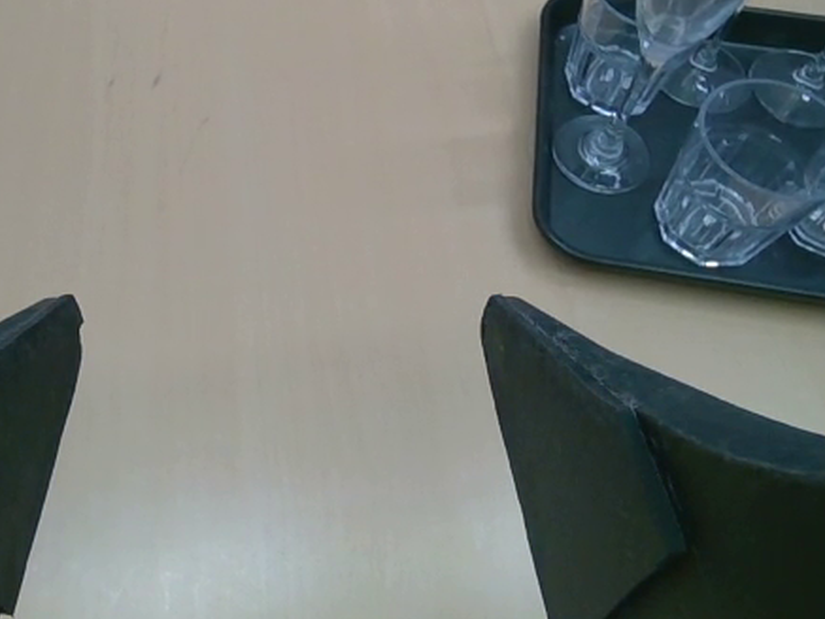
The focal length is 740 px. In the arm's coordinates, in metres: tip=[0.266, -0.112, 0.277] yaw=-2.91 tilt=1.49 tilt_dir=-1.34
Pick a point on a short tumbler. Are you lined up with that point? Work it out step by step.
Short tumbler: pixel (740, 185)
Where the gripper would land if it went straight down: (303, 561)
Error right in the image: about 0.234 m
Error up in the image: about 0.169 m
Image right, in the arm's axes = (cos(yaw), sin(yaw)) = (cos(-2.91), sin(-2.91)) = (-0.973, -0.230)
Image up, in the arm's axes = (-sin(yaw), cos(yaw)) = (0.230, -0.973)
Move = error right * image right + error up * image up = 0.234 * (-0.973, -0.230) + 0.169 * (0.230, -0.973) = (-0.189, -0.218) m
Target = tip + move = (0.266, -0.112) + (-0.189, -0.218) = (0.077, -0.330) m
Distance to move = sqrt((-0.189)^2 + (-0.218)^2) = 0.289 m
Lined up (within 0.02 m)? 0.289 >= 0.02, so no
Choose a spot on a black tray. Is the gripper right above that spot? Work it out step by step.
Black tray: pixel (601, 229)
Where the gripper would land if it went straight down: (303, 561)
Error right in the image: about 0.188 m
Error up in the image: about 0.193 m
Image right, in the arm's axes = (cos(yaw), sin(yaw)) = (cos(-2.91), sin(-2.91)) = (-0.973, -0.230)
Image up, in the arm's axes = (-sin(yaw), cos(yaw)) = (0.230, -0.973)
Move = error right * image right + error up * image up = 0.188 * (-0.973, -0.230) + 0.193 * (0.230, -0.973) = (-0.139, -0.231) m
Target = tip + move = (0.266, -0.112) + (-0.139, -0.231) = (0.127, -0.343) m
Distance to move = sqrt((-0.139)^2 + (-0.231)^2) = 0.270 m
Lined up (within 0.02 m)? 0.270 >= 0.02, so no
